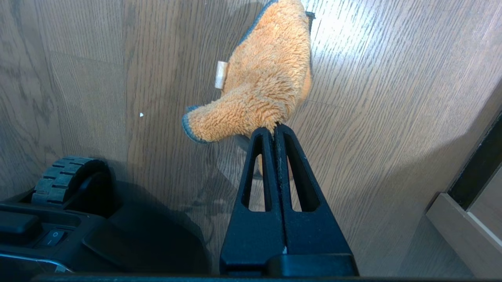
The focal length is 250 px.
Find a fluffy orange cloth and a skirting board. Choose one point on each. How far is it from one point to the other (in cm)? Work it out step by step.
Fluffy orange cloth: at (267, 81), depth ≈ 14.9 cm
Skirting board: at (476, 245), depth ≈ 38.3 cm
Difference in the image plane ≈ 40.2 cm
Depth difference = 38.3 - 14.9 = 23.4 cm
Distance = sqrt(difference in the image plane^2 + depth difference^2) = sqrt(40.2^2 + 23.4^2) = 46.5 cm
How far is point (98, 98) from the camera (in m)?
0.456
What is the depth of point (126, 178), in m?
0.523
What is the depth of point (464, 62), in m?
0.393
